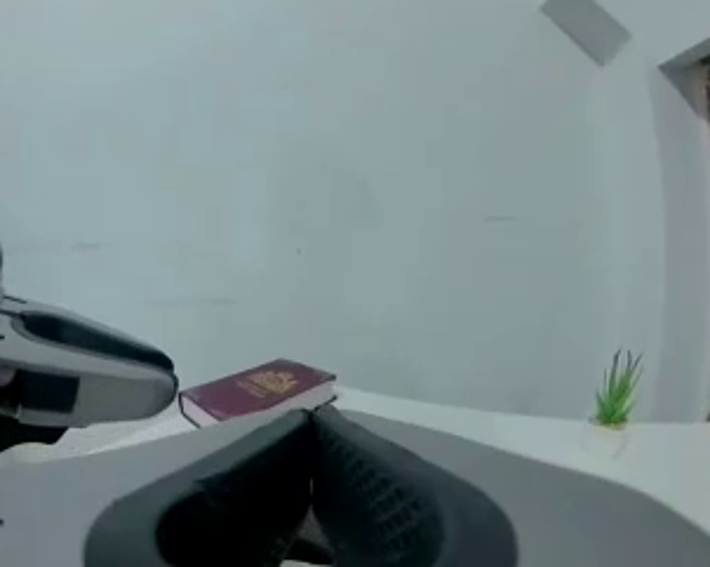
What is the distance between the camera and the spot at pixel x=248, y=1?
A: 78.7 cm
B: 40.0 cm
C: 155.0 cm

A: 78.7 cm

Quick check: how far is the spot at pixel x=92, y=69 from the spot at pixel x=15, y=243?
A: 89.4 cm
B: 62.9 cm

B: 62.9 cm

I want to know how far the spot at pixel x=370, y=379 is from the camera.
A: 96.0 cm
B: 15.4 cm
C: 28.3 cm
D: 52.1 cm

A: 96.0 cm

For this image, determine the depth of the spot at pixel x=15, y=243.
A: 56.1 cm
B: 85.3 cm
C: 129.9 cm

B: 85.3 cm

The spot at pixel x=358, y=354 — depth?
A: 94.8 cm
B: 58.7 cm
C: 22.5 cm
D: 36.3 cm

A: 94.8 cm

What's the range from the camera to the spot at pixel x=426, y=19?
A: 146.7 cm
B: 46.9 cm
C: 82.9 cm

C: 82.9 cm

The spot at pixel x=610, y=361 and the spot at pixel x=92, y=69: which is further from the camera?
A: the spot at pixel x=610, y=361
B: the spot at pixel x=92, y=69

A: the spot at pixel x=610, y=361

